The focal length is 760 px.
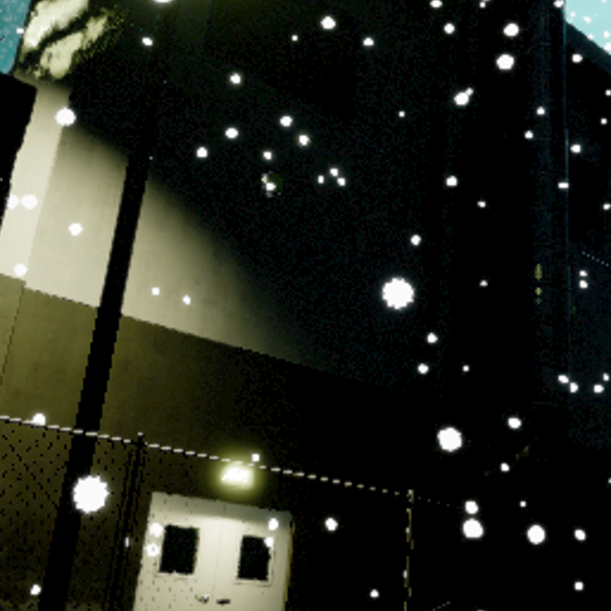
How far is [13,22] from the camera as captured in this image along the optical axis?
1112 centimetres

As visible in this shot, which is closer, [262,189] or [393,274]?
[262,189]

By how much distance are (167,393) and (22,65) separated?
5.69 meters

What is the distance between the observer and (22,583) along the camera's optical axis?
1069cm

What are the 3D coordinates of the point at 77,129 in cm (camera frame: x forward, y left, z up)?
(1164, 368, 283)

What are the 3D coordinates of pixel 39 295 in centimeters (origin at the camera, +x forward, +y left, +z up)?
(1105, 399, 14)

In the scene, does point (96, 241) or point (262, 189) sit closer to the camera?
point (96, 241)

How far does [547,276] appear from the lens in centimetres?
1716

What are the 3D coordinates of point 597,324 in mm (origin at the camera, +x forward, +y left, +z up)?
(22019, -7571, -304)

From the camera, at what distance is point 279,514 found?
46.1 feet

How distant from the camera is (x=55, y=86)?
10.9m

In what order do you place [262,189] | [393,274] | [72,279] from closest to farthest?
[72,279], [262,189], [393,274]

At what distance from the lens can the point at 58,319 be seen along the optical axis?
11247mm

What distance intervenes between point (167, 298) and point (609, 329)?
46.7 feet

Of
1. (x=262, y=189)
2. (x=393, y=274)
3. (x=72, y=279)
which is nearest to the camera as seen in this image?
(x=72, y=279)

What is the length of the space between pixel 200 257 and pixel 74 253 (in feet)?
7.97

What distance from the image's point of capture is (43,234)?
1115 cm

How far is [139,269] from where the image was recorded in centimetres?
1229

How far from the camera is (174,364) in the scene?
12647mm

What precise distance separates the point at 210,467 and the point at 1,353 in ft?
14.1

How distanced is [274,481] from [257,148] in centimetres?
599

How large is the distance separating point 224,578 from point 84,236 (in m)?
6.01
